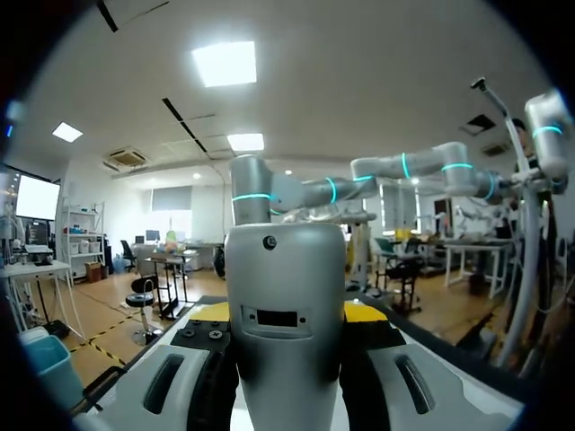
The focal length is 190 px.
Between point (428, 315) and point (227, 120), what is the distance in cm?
370.0

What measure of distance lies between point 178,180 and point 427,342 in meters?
5.355

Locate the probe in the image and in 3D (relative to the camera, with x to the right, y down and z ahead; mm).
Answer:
[287, 296], at (-2, 27, 64)

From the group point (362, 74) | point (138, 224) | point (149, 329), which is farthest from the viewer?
point (138, 224)

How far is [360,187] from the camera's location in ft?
2.313

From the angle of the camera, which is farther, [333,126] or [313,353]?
[333,126]

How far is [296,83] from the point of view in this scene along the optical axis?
5.677 ft

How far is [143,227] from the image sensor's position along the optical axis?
4320 mm

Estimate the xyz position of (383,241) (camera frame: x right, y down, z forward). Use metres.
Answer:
(1.226, 0.266, 2.354)

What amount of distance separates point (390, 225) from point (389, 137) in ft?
7.621

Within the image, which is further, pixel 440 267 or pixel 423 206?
pixel 423 206

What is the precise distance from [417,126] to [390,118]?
55.3cm

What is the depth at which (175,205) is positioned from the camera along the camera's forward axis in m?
4.443

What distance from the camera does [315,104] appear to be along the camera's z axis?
83.96 inches

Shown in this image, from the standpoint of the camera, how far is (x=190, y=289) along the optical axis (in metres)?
3.018

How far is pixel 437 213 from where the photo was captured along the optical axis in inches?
164.06

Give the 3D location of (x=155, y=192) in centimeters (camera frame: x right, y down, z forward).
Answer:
(-385.6, -84.1, 434.8)

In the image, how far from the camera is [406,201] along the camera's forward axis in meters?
4.308
